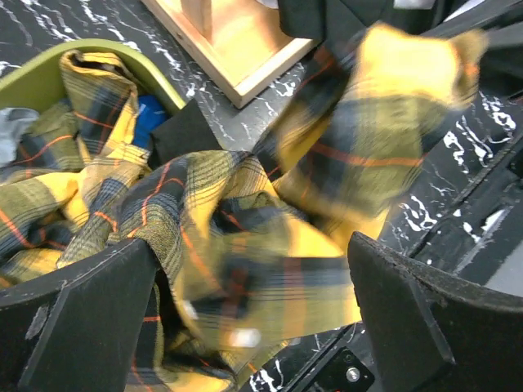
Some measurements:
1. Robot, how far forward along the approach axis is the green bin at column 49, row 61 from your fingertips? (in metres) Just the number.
0.21
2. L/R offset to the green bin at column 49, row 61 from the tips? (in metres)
left by 0.19
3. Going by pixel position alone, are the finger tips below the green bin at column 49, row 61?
yes
